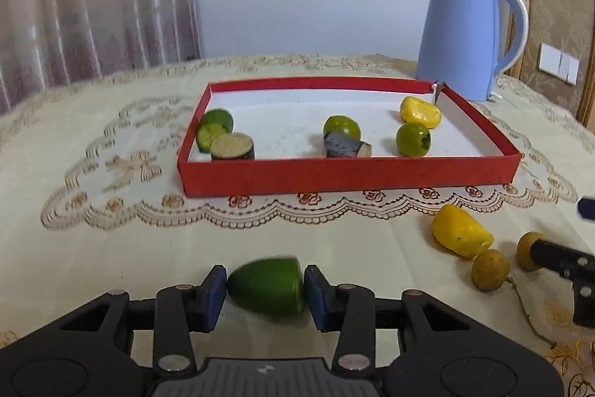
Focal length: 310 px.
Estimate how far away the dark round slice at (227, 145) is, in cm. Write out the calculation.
Physical size ≈ 3.3 cm
Opposite edges: (210, 146), (253, 145)
Size in pixels = √((253 - 210)² + (146 - 145)²) = 43 px
Distance from the camera = focal length × physical size / size in pixels = 310 × 3.3 / 43 = 23.8 cm
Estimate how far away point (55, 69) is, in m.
0.722
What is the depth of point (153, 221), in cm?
21.4
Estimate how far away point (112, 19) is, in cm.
82.0
